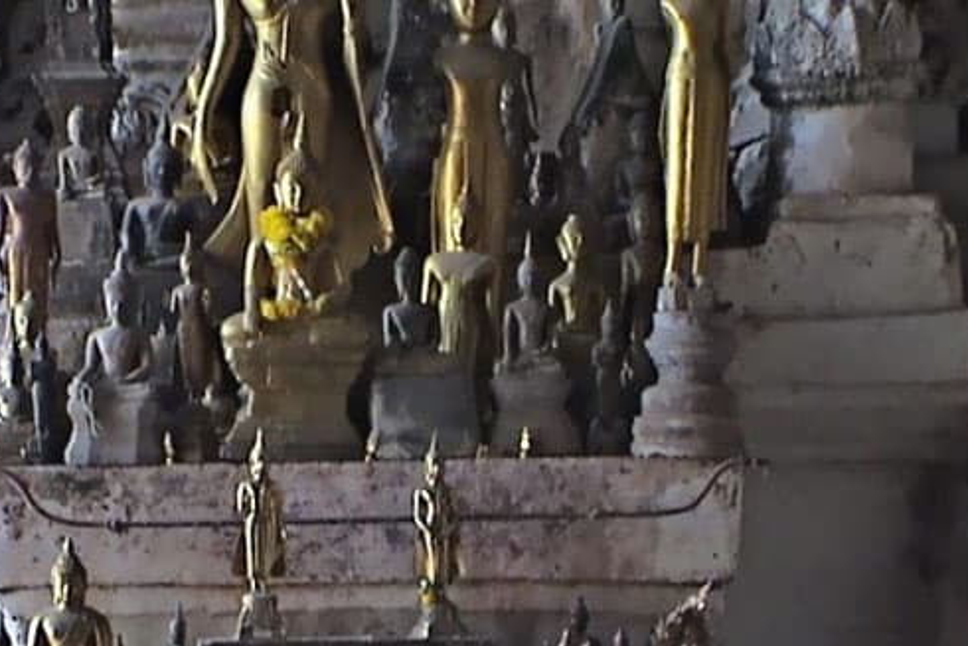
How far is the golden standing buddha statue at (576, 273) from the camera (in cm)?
571.1
